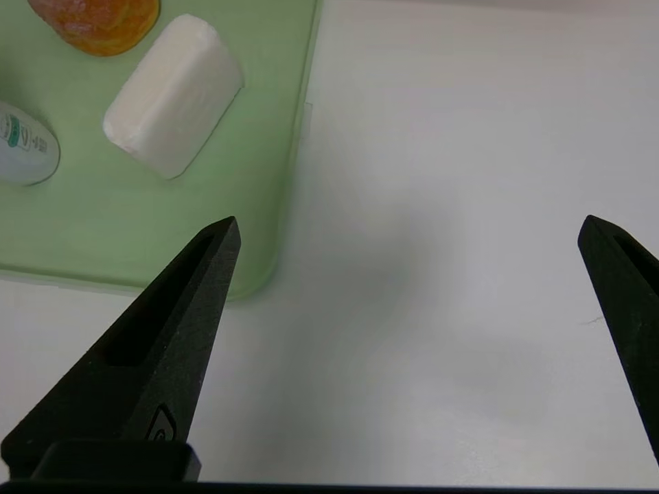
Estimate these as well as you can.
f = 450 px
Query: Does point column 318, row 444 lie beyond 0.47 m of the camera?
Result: nope
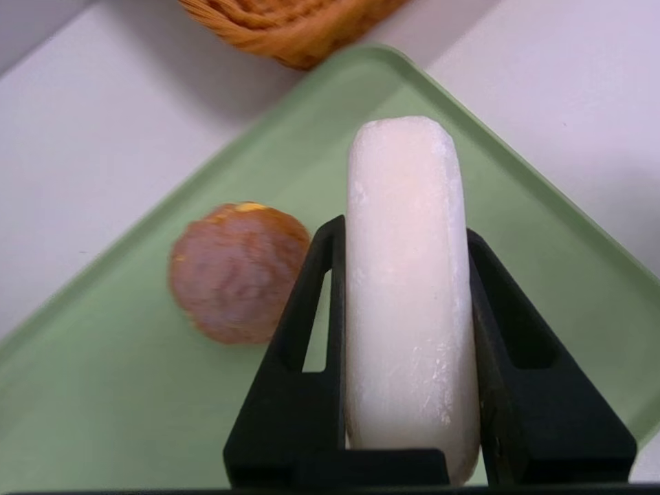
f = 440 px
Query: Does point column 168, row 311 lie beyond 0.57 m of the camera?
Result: nope
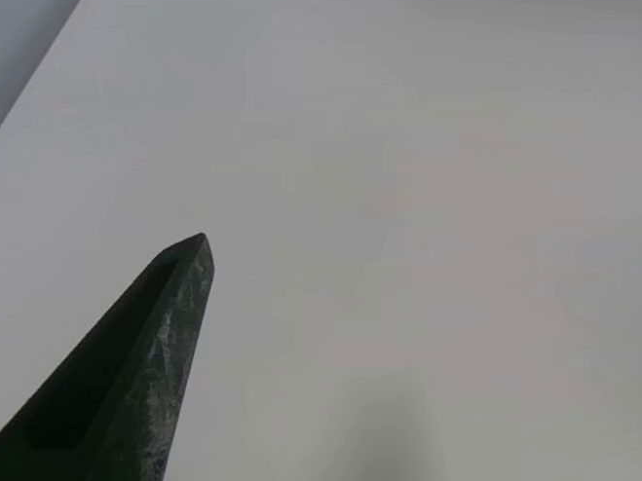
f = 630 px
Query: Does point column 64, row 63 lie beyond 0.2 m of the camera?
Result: yep
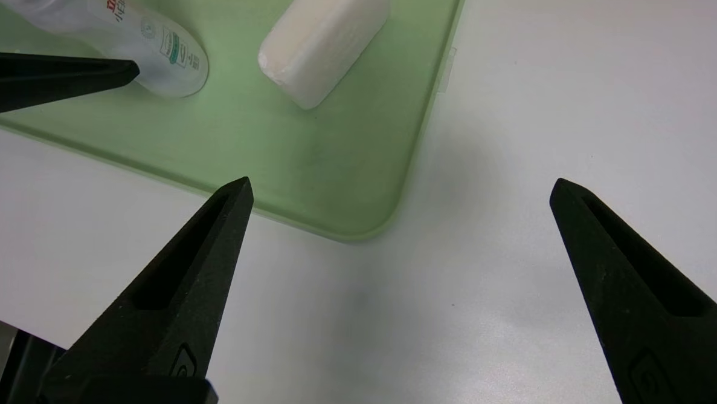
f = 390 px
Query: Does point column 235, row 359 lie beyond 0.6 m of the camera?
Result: nope
